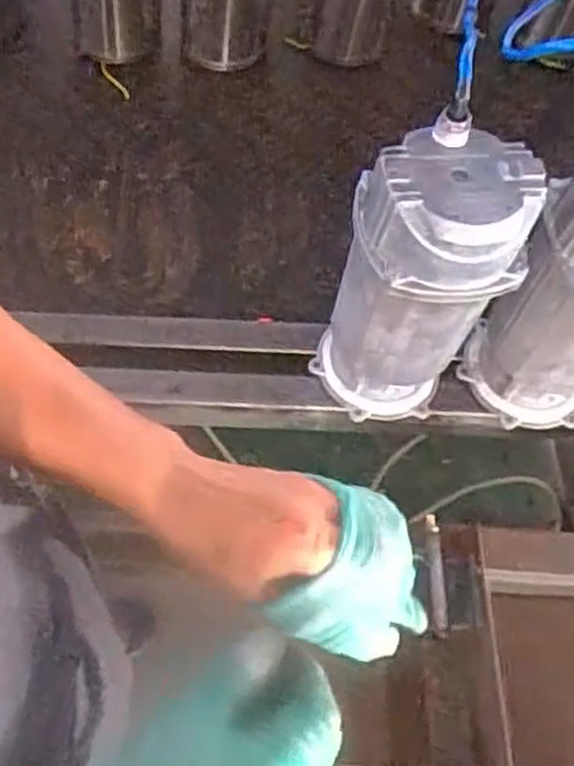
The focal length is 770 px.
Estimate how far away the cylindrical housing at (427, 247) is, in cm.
68.5
